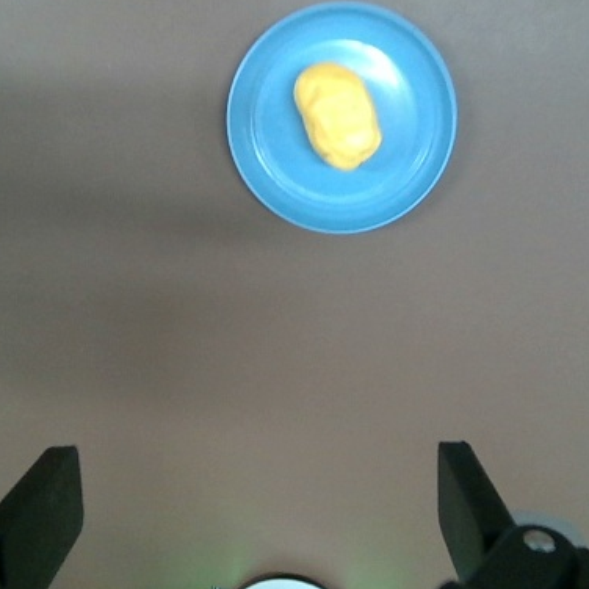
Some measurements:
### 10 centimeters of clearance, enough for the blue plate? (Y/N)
N

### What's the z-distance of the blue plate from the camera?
55 centimeters

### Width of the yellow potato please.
6 centimeters

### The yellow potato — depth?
48 centimeters

